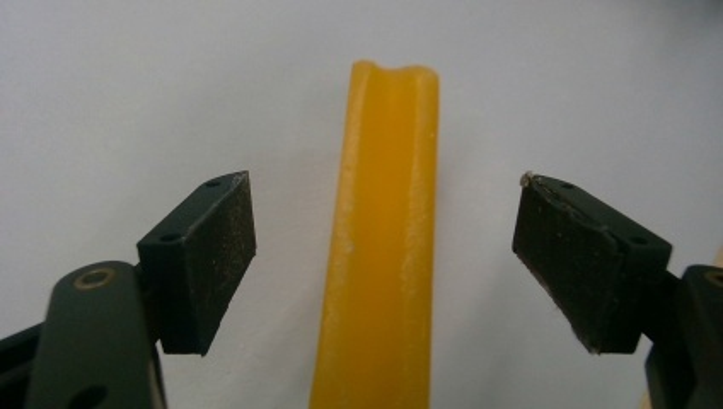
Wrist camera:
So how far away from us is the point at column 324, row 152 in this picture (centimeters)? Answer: 18.3 centimeters.
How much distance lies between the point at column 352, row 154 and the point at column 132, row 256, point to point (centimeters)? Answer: 12.1 centimeters.
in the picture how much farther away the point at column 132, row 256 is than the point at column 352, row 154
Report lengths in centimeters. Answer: 5.6 centimeters.
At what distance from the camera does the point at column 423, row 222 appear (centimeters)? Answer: 10.4 centimeters.
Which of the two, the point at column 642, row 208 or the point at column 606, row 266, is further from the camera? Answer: The point at column 642, row 208.
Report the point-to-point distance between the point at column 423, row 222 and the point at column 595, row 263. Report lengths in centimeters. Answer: 4.2 centimeters.
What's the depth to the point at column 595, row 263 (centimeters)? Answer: 7.5 centimeters.
